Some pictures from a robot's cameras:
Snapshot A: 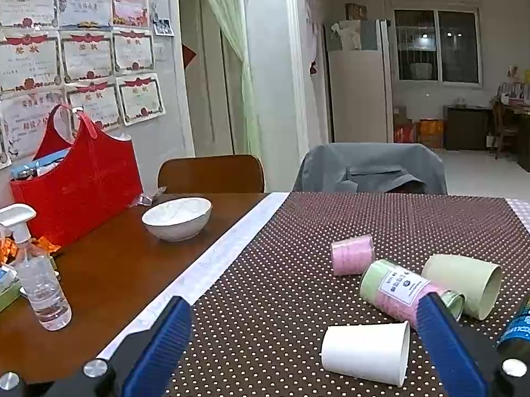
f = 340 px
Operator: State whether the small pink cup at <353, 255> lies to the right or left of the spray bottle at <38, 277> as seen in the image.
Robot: right
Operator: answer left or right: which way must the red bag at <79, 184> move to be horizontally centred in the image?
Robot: right
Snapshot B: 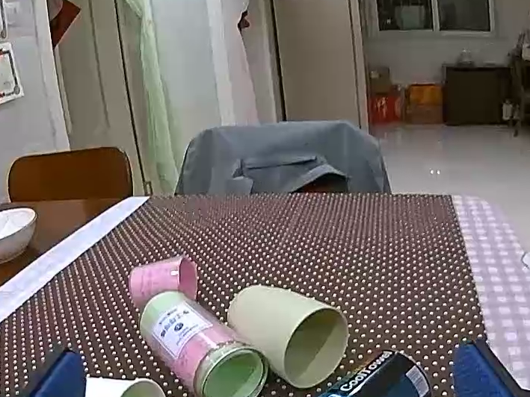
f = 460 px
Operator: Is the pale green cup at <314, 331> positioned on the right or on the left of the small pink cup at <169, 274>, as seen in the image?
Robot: right
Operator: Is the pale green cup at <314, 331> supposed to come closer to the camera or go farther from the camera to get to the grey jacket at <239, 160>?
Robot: farther
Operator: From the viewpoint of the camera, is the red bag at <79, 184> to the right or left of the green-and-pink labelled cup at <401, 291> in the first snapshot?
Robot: left
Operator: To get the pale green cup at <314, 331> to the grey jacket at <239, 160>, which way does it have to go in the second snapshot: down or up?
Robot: up
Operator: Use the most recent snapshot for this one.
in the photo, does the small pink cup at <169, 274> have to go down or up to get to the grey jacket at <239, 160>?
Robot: up
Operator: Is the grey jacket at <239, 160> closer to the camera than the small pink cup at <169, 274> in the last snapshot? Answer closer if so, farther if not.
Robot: farther
